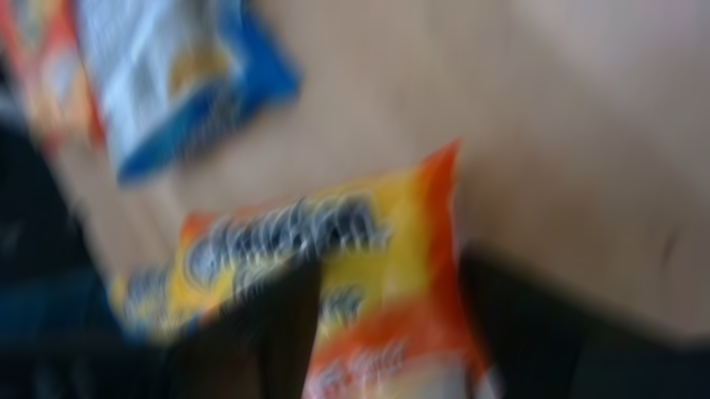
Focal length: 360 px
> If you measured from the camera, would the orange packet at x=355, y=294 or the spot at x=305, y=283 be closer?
the spot at x=305, y=283
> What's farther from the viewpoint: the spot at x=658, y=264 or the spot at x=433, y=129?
the spot at x=433, y=129
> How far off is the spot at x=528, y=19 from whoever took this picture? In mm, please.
~89 millimetres
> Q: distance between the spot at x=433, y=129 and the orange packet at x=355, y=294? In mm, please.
~56 millimetres
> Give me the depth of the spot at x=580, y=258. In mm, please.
~94 millimetres
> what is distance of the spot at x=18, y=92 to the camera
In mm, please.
~440 millimetres
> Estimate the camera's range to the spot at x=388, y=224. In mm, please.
~101 millimetres
